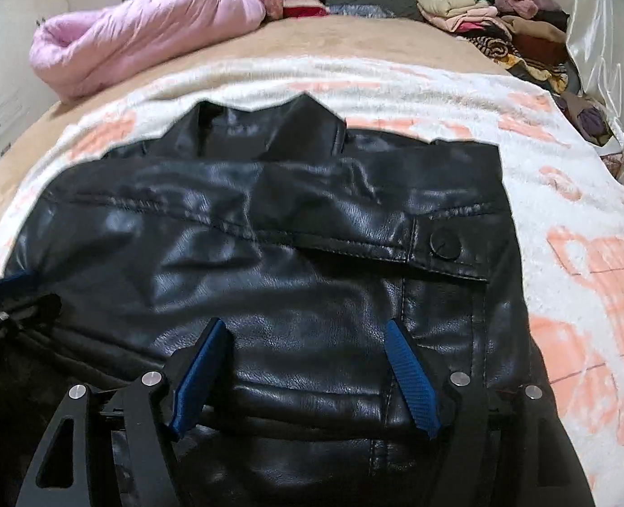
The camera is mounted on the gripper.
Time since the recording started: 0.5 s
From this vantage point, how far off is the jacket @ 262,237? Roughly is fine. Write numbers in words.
Fifteen centimetres

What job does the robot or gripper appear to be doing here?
It appears to be folding a black leather-look jacket.

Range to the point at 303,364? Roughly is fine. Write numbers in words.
Eleven centimetres

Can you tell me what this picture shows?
A shiny black jacket lies partly folded on a white and orange patterned cloth, with black and blue gripper fingers in front of it and a pink bundle and piled fabrics behind.

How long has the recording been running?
It has been running for 0.5 seconds.

